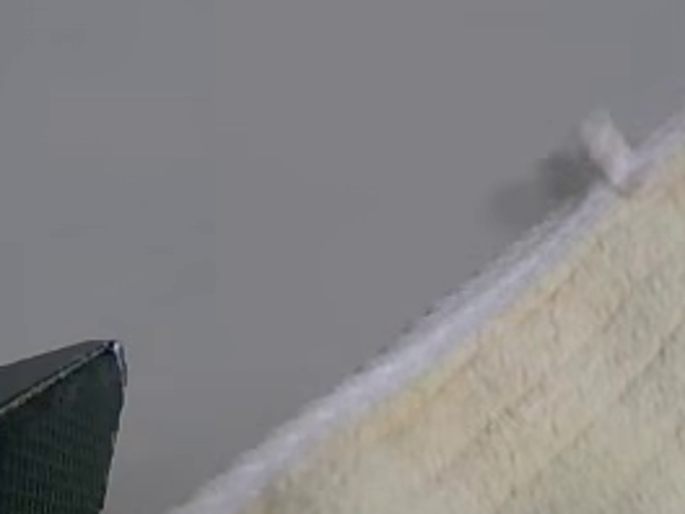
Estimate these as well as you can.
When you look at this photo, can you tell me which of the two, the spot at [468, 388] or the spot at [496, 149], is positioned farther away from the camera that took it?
the spot at [496, 149]
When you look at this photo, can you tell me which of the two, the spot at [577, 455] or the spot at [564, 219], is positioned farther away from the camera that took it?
the spot at [564, 219]
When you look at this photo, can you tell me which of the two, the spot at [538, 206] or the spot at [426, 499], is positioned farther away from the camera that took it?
the spot at [538, 206]
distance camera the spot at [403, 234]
~23 centimetres
